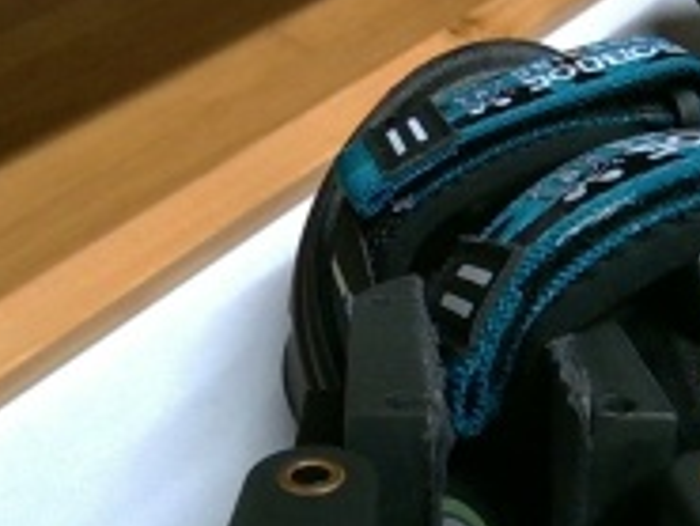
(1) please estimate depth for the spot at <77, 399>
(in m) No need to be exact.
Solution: 0.20 m
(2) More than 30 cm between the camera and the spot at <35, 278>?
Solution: no
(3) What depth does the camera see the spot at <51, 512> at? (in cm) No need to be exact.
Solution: 18 cm
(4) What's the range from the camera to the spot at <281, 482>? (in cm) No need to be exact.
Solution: 7 cm
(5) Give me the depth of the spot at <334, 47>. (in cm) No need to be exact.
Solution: 28 cm
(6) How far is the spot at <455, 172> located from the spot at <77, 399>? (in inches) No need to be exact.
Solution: 5 in
